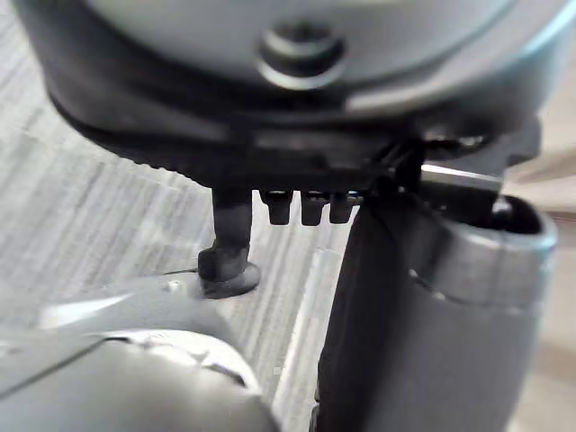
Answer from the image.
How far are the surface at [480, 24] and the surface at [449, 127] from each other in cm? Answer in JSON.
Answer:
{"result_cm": 1.5}
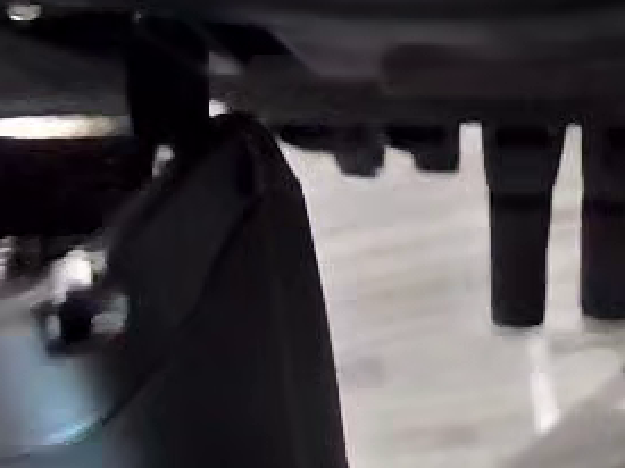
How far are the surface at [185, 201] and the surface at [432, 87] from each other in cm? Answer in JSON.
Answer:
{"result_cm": 2.8}
